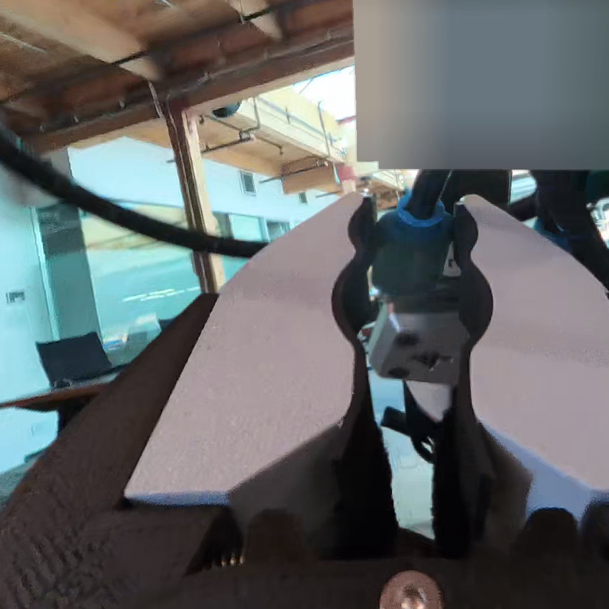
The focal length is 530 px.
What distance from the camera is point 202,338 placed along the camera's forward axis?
91 millimetres

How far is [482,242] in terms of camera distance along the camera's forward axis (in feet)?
0.328

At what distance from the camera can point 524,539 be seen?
0.057 meters

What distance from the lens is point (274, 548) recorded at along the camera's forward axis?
62 millimetres

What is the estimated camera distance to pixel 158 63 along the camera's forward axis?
5.027 metres

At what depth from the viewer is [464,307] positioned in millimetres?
103

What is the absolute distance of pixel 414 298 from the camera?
5.54 inches
